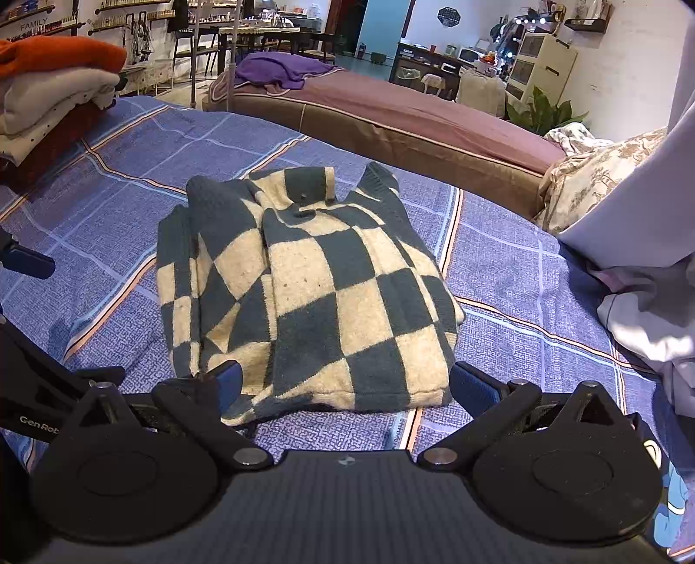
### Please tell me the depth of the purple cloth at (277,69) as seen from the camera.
33.4 in.

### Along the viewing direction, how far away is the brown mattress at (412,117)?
32.9 in.

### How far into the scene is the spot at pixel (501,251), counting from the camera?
16.6 in.

